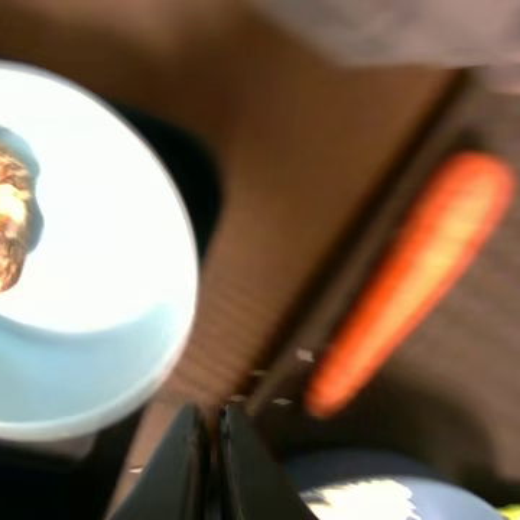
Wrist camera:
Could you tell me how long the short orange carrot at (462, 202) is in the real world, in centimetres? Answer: Around 14.1 cm.
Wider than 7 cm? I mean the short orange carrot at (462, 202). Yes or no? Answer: No.
